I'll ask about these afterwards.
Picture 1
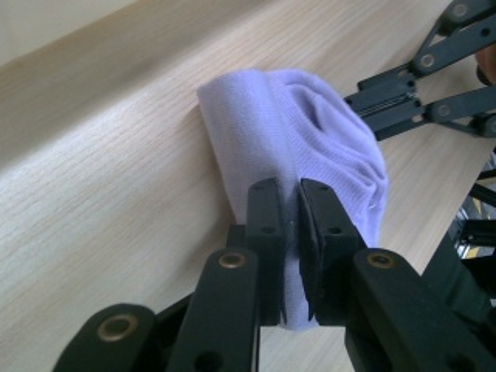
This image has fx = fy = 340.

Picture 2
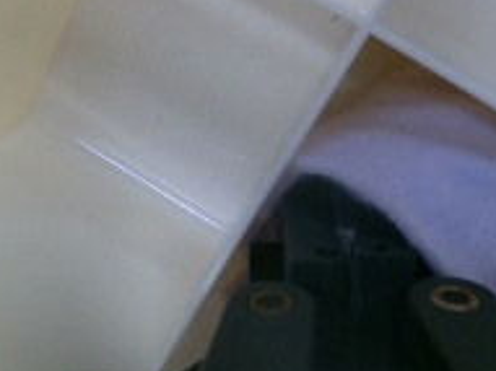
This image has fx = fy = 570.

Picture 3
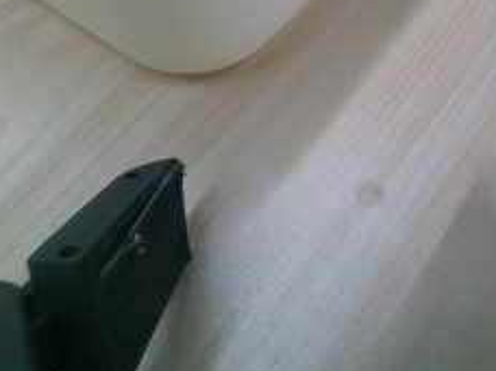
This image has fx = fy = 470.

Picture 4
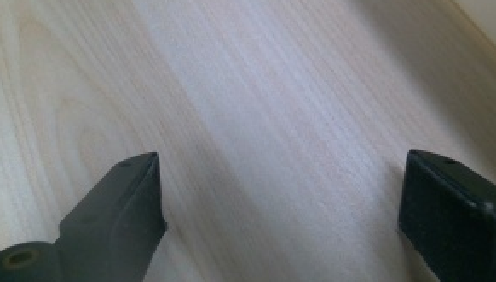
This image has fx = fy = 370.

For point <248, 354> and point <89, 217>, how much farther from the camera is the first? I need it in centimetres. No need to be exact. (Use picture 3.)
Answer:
2 cm
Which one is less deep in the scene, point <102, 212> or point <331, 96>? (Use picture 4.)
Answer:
point <102, 212>
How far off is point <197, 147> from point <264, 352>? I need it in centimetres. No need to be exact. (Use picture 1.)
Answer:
9 cm
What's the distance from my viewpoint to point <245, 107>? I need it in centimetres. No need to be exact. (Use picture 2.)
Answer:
13 cm
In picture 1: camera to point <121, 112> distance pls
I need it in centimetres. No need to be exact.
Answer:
13 cm
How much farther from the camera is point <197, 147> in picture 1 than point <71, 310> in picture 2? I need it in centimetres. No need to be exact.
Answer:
4 cm
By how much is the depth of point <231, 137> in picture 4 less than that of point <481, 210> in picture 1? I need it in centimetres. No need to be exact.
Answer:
110 cm
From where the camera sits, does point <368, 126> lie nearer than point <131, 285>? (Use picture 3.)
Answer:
no
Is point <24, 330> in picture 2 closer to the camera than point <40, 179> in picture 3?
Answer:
yes
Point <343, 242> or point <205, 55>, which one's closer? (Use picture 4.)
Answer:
point <343, 242>
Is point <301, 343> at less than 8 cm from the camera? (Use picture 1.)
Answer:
no
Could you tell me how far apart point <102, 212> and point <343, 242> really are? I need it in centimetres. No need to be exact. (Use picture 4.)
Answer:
7 cm
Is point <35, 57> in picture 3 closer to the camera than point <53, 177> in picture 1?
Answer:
no
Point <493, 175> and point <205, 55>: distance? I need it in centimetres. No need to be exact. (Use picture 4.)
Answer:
10 cm
